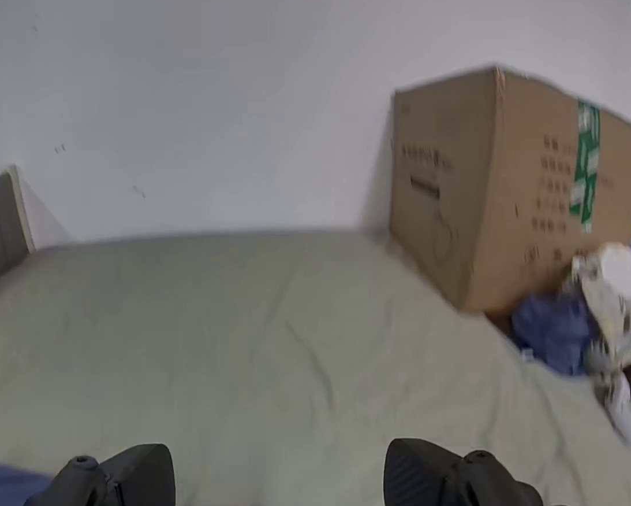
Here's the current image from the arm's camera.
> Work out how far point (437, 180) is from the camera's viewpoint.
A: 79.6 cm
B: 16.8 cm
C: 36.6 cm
A
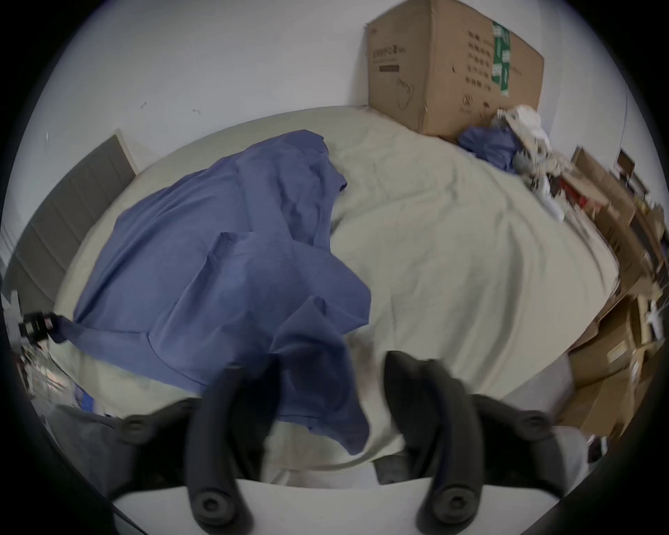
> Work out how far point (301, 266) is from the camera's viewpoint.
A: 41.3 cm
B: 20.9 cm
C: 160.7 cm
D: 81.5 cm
B
